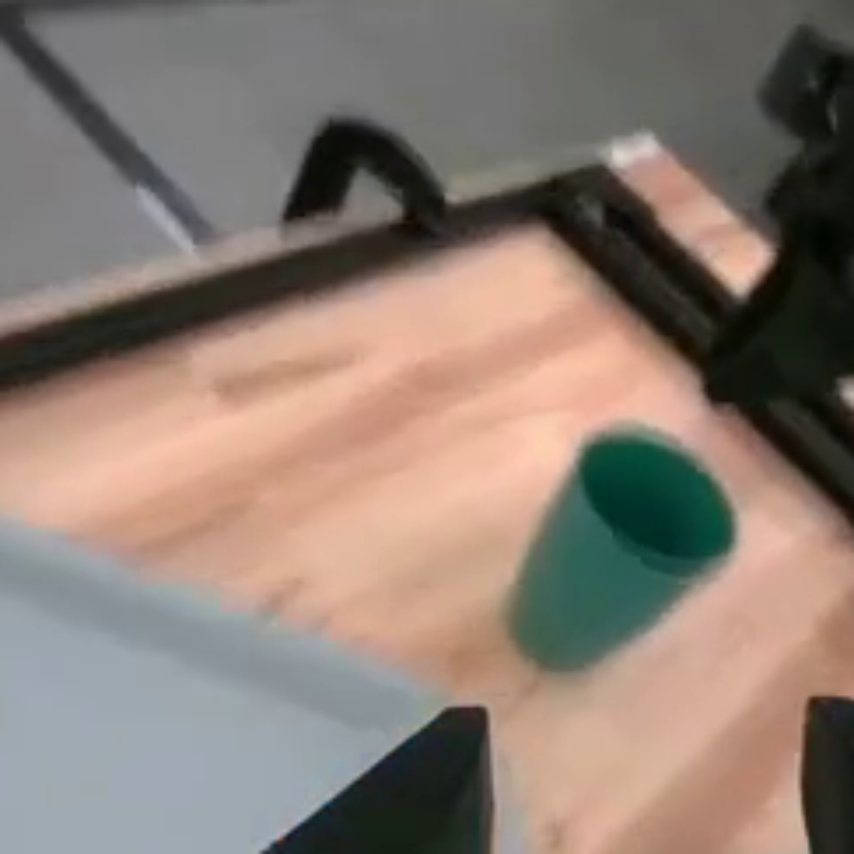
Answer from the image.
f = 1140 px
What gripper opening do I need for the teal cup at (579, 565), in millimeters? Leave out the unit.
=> 65
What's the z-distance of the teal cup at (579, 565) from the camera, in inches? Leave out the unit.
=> 18.7
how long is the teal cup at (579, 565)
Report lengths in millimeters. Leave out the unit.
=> 116
